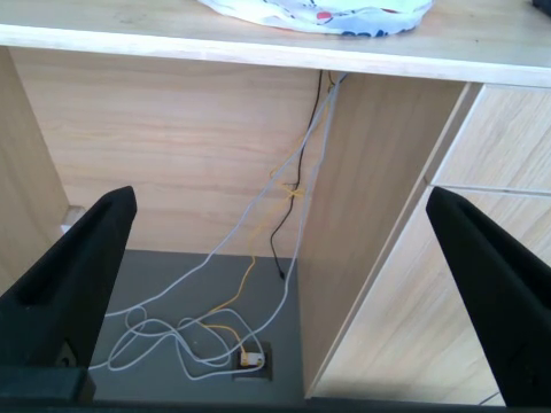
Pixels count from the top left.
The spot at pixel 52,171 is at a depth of 107.6 centimetres.
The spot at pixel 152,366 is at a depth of 110.3 centimetres.
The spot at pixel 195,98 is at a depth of 94.9 centimetres.
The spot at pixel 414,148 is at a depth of 50.6 centimetres.
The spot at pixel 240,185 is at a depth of 114.8 centimetres.
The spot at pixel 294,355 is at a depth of 116.5 centimetres.
